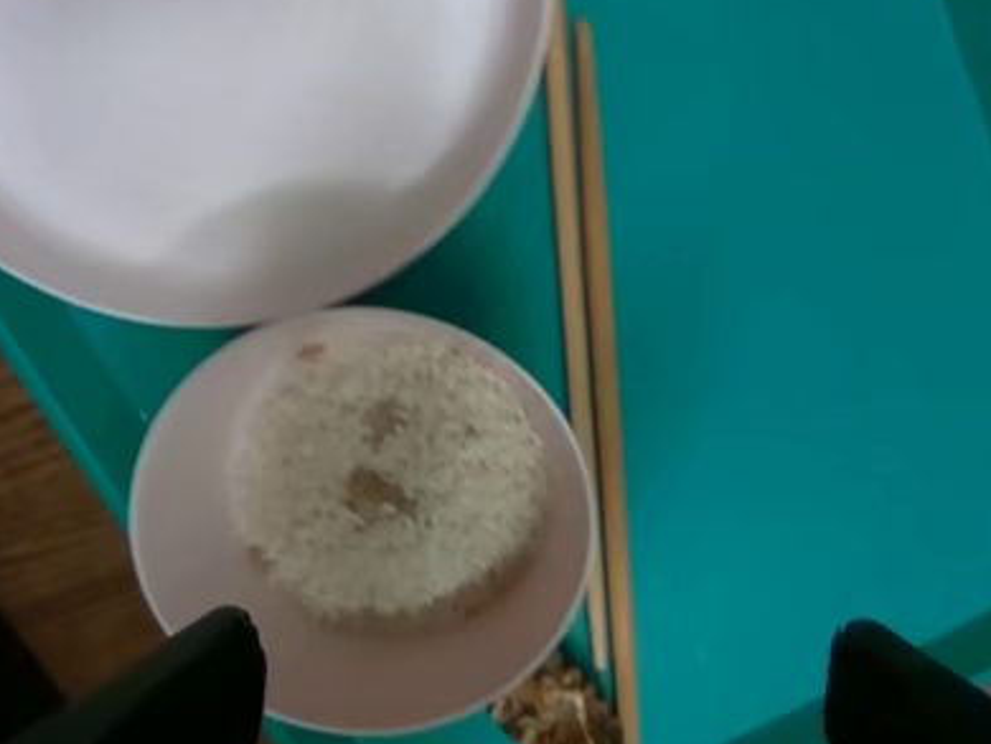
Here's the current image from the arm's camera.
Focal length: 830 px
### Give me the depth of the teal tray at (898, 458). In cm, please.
27.6 cm.

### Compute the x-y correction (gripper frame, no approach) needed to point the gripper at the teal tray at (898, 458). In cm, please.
Right 11.7 cm, down 7.9 cm.

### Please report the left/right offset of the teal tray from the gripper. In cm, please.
Right 11.7 cm.

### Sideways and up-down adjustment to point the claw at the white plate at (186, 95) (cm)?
Left 10.0 cm, up 3.8 cm.

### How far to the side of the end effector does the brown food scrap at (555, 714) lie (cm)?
Right 0.2 cm.

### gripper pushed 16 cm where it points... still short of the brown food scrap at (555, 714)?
No.

